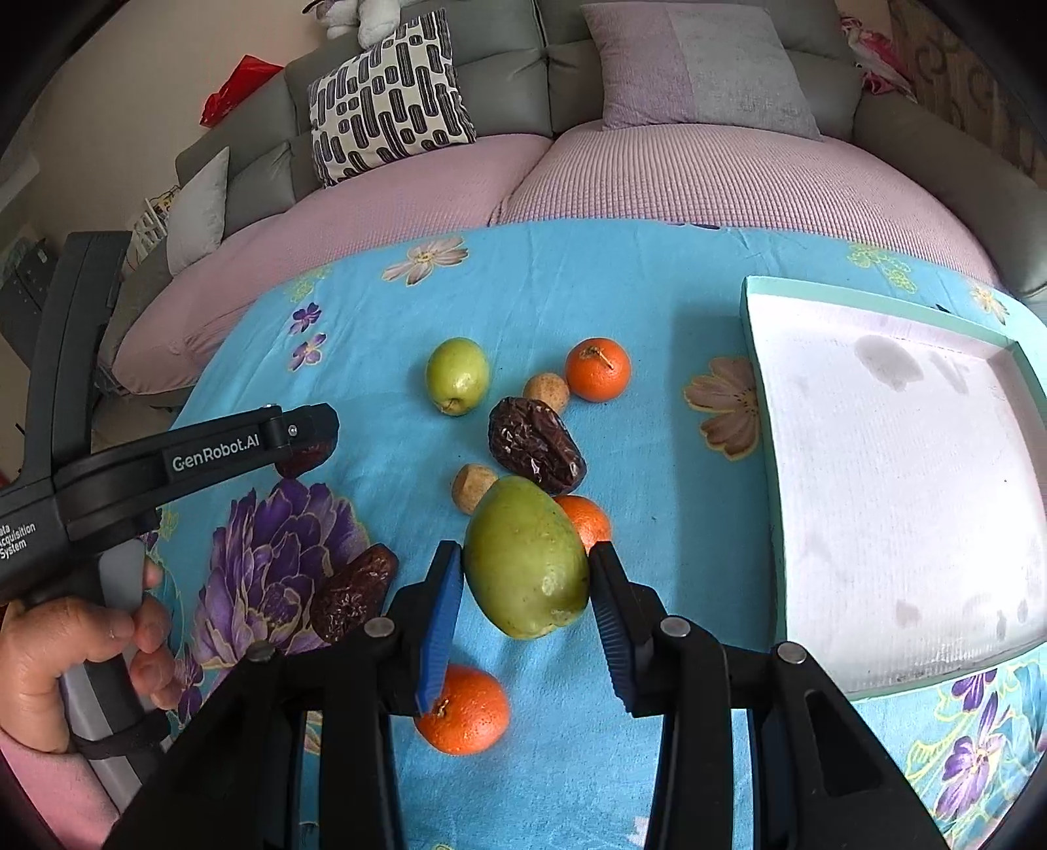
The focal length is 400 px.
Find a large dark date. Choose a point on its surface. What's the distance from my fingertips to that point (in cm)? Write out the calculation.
Where the fingertips would meet: pixel (524, 560), depth ~ 12.9 cm
Large dark date: pixel (529, 438), depth ~ 18.4 cm
Forward = object depth - fingertip depth = 18.4 - 12.9 = 5.5 cm
Right of the fingertips ~ 0.2 cm
Down from the fingertips ~ -4.2 cm
Total distance = sqrt(forward**2 + right**2 + down**2) = sqrt(5.5**2 + 0.2**2 + (-4.2)**2) = 6.9 cm
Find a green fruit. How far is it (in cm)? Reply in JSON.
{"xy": [525, 559], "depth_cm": 10.7}
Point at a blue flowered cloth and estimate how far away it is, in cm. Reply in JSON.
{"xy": [347, 335], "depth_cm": 31.1}
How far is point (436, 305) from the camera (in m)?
0.30
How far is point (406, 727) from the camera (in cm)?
14.3
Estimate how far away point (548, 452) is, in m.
0.18
